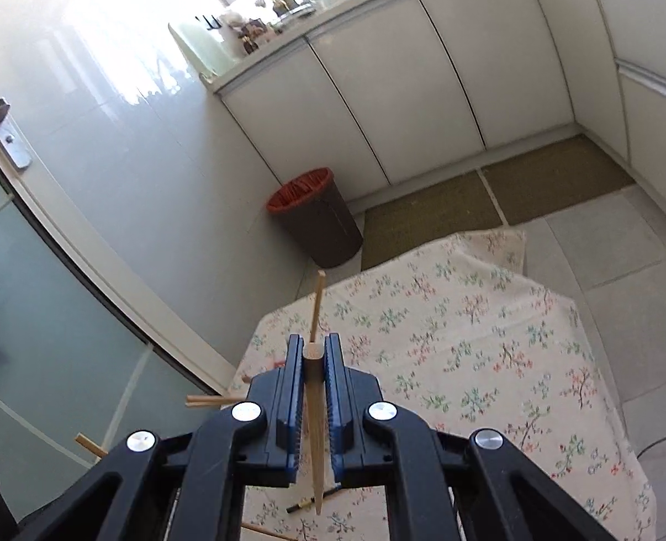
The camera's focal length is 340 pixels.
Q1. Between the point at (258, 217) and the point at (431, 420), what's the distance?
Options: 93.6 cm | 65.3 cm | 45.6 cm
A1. 93.6 cm

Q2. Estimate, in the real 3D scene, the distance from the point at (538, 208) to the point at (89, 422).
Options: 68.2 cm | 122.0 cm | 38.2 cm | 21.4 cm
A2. 122.0 cm

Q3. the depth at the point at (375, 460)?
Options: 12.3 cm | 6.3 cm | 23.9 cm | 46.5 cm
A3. 6.3 cm

